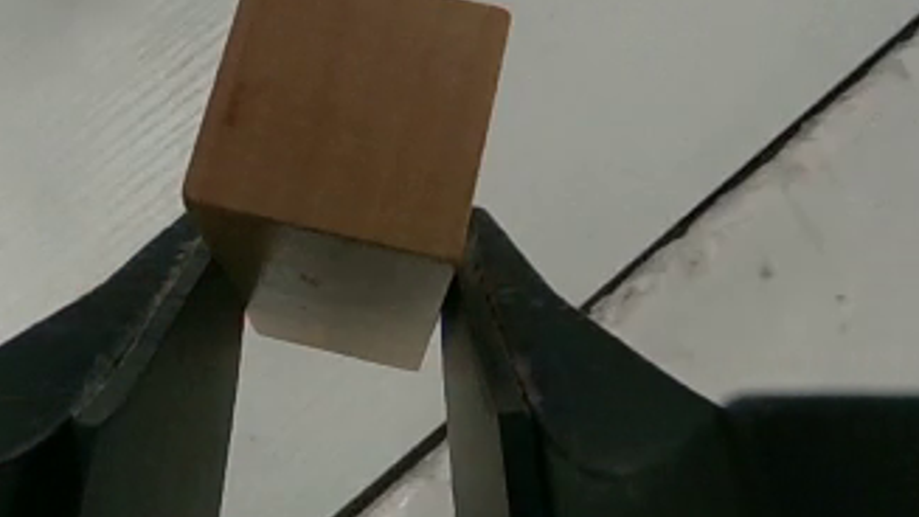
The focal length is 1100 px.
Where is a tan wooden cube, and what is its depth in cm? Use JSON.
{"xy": [355, 96], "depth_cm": 10.1}
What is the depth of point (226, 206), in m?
0.10
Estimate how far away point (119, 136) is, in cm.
30.8
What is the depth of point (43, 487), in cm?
6.5
